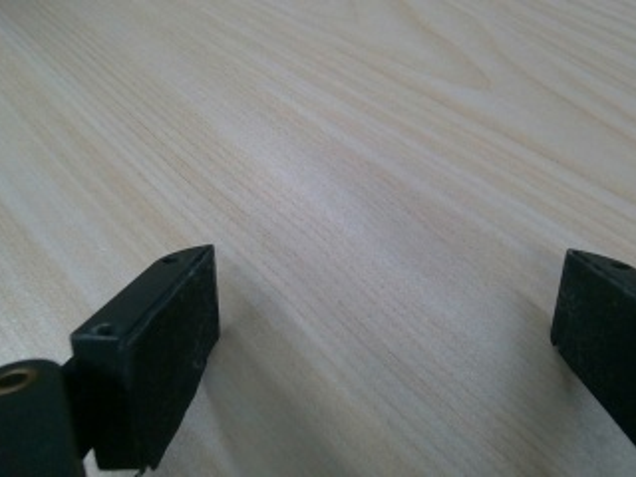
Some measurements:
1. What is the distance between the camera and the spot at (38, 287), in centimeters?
The camera is 11.3 cm from the spot at (38, 287).
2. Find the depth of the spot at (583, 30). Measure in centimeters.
Approximately 15.3 cm.
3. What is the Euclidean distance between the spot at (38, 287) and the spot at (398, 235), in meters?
~0.093 m
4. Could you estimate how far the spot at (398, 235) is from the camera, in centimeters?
It's roughly 11.6 cm from the lens.
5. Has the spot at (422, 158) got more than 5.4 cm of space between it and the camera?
yep
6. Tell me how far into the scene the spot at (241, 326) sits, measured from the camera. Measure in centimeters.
It's about 10.6 cm away.
